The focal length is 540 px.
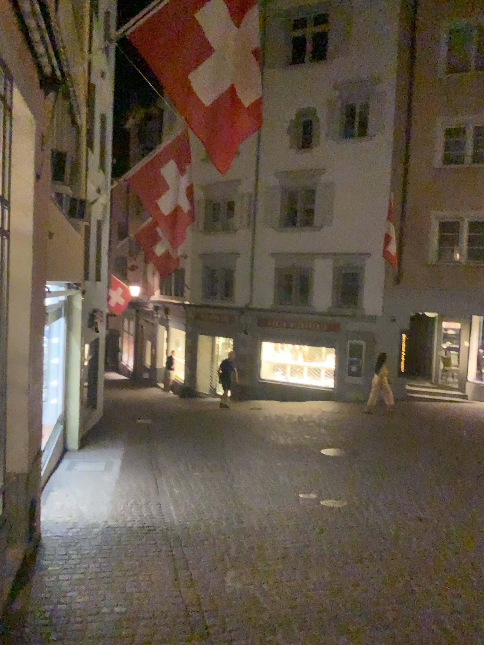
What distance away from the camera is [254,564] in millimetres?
4285

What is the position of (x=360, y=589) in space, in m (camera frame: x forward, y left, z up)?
(3.84, -0.85, -1.95)

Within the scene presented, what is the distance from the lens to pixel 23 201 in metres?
3.98

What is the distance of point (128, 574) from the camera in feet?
13.4

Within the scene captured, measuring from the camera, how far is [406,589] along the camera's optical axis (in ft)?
12.6

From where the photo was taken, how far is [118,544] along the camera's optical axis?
4.68 metres

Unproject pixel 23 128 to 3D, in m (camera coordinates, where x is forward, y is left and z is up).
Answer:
(3.55, 1.43, 1.23)

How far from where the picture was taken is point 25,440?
4160 mm

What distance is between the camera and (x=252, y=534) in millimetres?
4941

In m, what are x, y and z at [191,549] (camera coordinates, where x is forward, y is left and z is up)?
(4.59, 0.42, -1.99)

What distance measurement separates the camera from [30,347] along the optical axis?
438 centimetres

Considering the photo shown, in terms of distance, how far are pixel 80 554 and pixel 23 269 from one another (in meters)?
2.36

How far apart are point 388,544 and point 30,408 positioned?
10.7ft

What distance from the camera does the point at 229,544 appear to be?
185 inches
